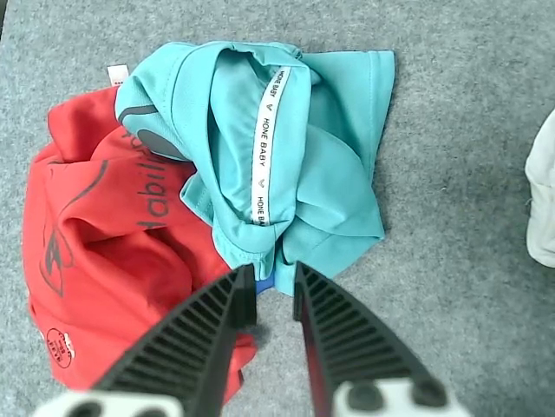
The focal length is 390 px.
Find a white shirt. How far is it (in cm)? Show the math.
Pixel: (541, 208)
Edge pixels: (539, 129), (539, 262)
Size in the image = 262 - 129 = 133 px
True size ~ 9.1 cm
Depth = focal length * true size / size in the image = 390 * 9.1 / 133 = 26.7 cm
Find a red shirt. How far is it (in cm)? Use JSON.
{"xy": [103, 261], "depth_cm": 22.1}
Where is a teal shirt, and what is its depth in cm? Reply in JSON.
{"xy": [295, 148], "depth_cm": 21.7}
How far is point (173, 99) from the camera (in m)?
0.217
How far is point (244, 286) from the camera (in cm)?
11.8
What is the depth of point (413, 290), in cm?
27.8
